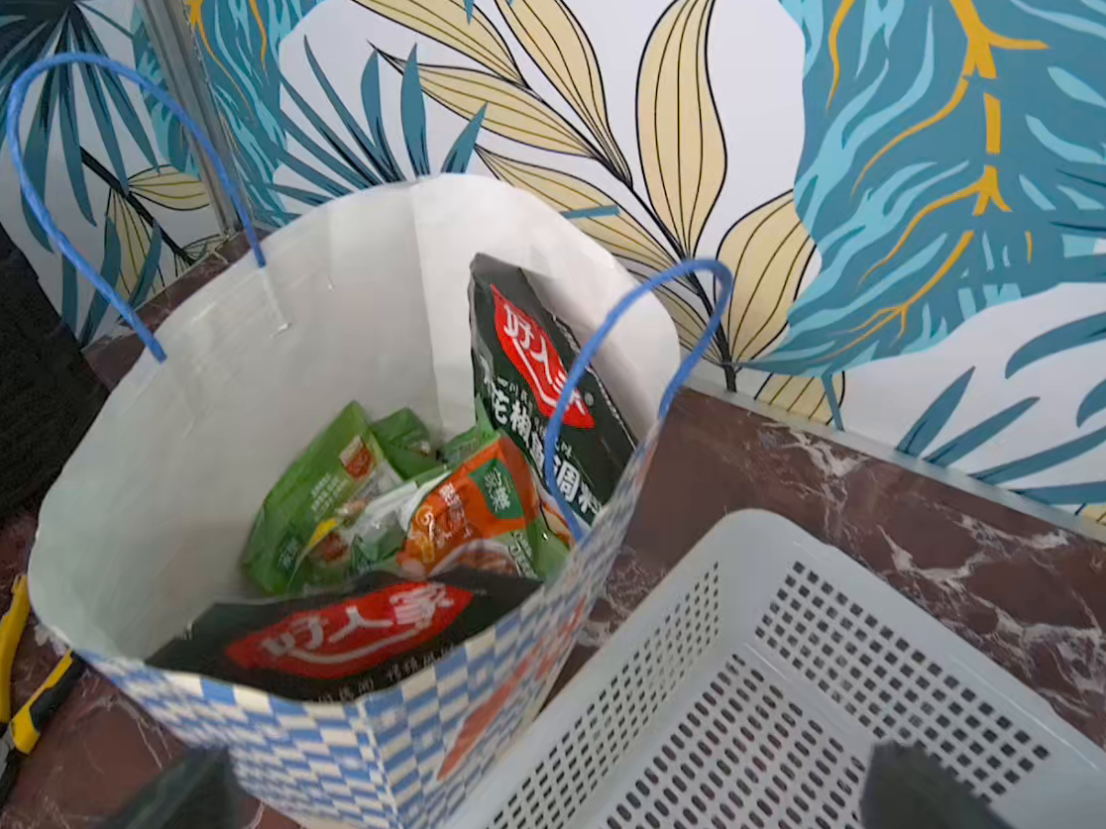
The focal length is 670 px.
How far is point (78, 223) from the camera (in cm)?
71.5
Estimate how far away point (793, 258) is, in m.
0.590
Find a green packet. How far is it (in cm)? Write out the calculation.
Position in the image: (342, 473)
Edges: (245, 573), (378, 439)
Apparent span = √((378 − 245)² + (573 − 439)²) = 189 px
Real span ≈ 12.7 cm
Distance = focal length × real span ÷ apparent span = 670 × 12.7 ÷ 189 = 45.0 cm
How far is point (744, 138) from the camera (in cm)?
54.4
